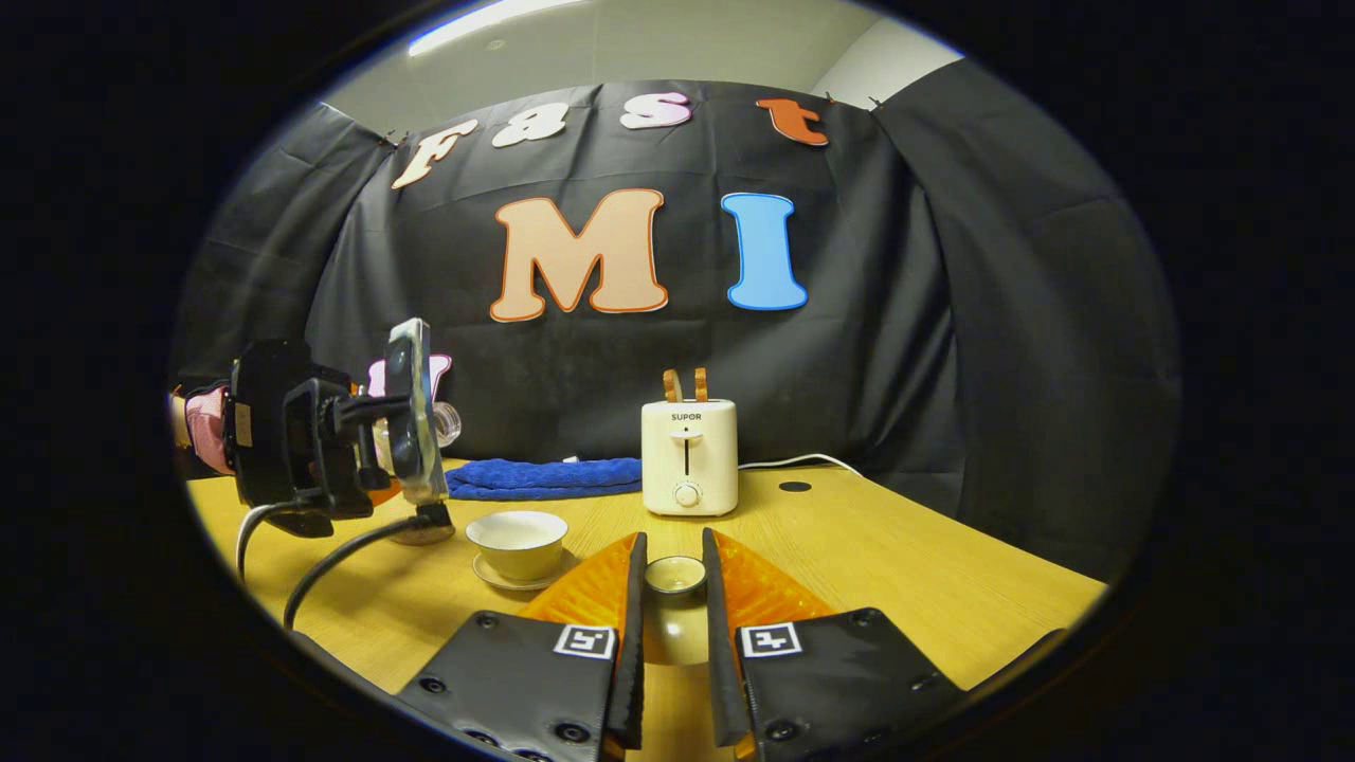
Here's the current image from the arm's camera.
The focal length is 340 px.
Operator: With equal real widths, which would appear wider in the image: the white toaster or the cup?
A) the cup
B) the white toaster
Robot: A) the cup
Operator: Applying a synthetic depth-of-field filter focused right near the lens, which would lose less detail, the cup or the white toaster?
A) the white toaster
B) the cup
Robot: B) the cup
